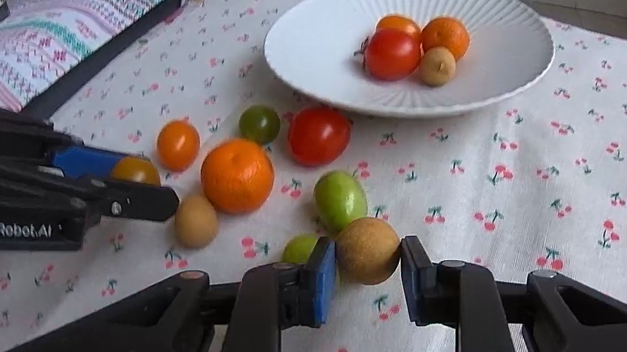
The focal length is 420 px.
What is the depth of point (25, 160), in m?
0.157
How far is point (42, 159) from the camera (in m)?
0.164
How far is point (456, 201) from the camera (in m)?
0.226
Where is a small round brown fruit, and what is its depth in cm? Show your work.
Pixel: (368, 256)
Endpoints: (364, 217), (373, 284)
Size in the image = √((373 - 364)² + (284 - 217)²) = 68 px
True size ≈ 2.3 cm
Distance = focal length × true size / size in the image = 420 × 2.3 / 68 = 14.2 cm
